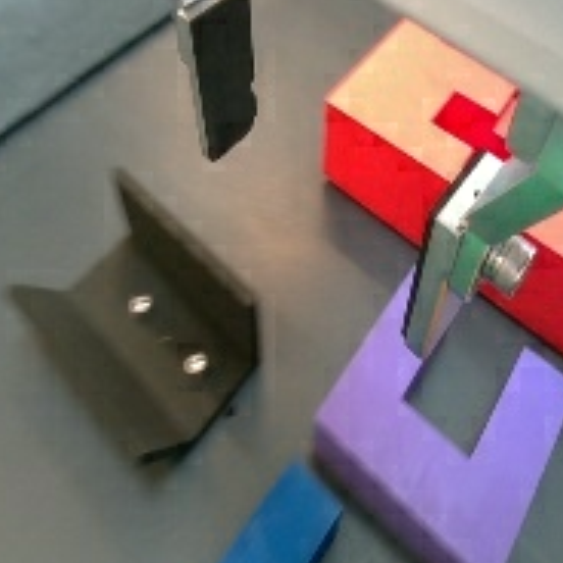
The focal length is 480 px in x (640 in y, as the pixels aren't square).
Q1. Which sits further from the lens, pixel (261, 439) or pixel (160, 273)?
A1. pixel (160, 273)

Q2. How far does the camera sit from pixel (481, 255)? (Unit: millimeters) Leave out the unit.
A2. 107

Q3. How do pixel (114, 197) and pixel (185, 32) compare, which is closer to the camera?
A3. pixel (185, 32)

Q4. Tell me the distance between pixel (160, 273) and pixel (261, 439). (Unit: millimeters) Leave out the unit.
A4. 109

Q5. the depth at pixel (78, 13)? (Unit: millimeters) Leave out the unit.
A5. 425

Q6. How far away from the viewer does pixel (29, 488) sit? (Unit: millimeters) Leave out the unit.
A6. 256

